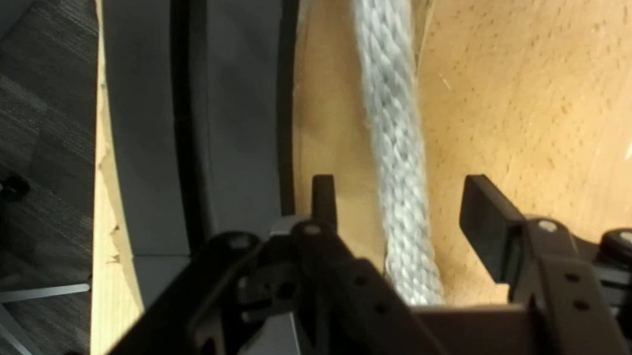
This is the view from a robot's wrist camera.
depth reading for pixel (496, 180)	8.5 in
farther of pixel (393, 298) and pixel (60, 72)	Pixel (60, 72)
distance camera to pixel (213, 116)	6.2 in
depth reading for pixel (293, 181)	6.7 in
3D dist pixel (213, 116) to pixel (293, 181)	1.5 in
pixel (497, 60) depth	7.9 in
